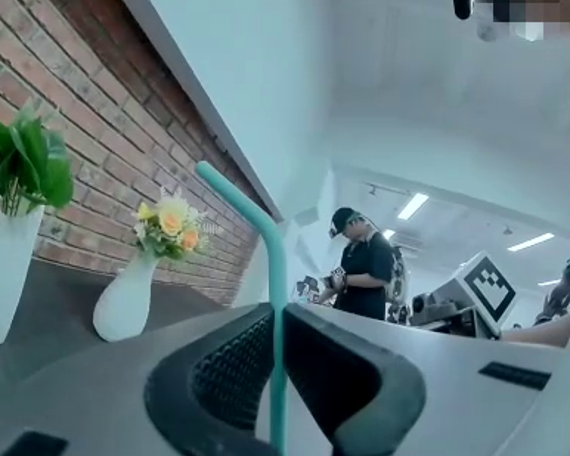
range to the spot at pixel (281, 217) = 179.5cm
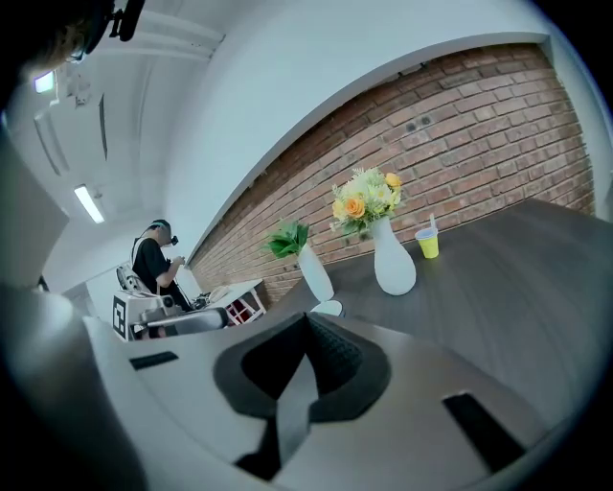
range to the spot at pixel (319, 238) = 81.5cm
